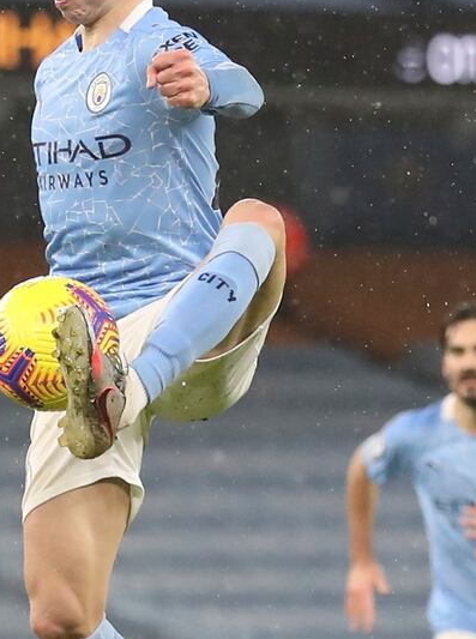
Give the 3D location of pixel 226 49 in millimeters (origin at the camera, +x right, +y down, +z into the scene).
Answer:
(-74, -1667, 27492)

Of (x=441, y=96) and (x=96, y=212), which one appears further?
(x=441, y=96)

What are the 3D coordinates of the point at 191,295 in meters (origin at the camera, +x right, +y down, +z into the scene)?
(-0.10, -0.05, 9.62)

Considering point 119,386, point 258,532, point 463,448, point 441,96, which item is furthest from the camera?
point 258,532

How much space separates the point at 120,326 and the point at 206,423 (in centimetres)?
2387

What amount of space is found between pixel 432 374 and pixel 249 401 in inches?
56.0

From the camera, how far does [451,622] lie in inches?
652

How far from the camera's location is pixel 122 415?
352 inches

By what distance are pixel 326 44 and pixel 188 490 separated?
7.03 m

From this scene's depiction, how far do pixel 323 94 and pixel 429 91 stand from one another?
108 cm

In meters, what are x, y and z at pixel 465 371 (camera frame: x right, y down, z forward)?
(0.84, 0.19, 16.32)

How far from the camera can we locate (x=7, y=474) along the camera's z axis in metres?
33.0

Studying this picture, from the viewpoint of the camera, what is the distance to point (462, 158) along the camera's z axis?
34.4 m

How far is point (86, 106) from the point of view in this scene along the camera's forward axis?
10005 millimetres

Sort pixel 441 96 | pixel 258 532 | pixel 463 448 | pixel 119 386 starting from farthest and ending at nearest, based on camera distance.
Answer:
pixel 258 532, pixel 441 96, pixel 463 448, pixel 119 386

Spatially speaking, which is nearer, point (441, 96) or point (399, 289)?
point (441, 96)

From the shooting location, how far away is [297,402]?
34.1 m

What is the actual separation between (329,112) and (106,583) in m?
19.4

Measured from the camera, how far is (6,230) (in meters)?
31.7

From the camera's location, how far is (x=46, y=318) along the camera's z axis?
358 inches

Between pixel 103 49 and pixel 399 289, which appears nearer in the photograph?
pixel 103 49

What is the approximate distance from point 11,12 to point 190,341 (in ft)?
53.3

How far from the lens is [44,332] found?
9.04m
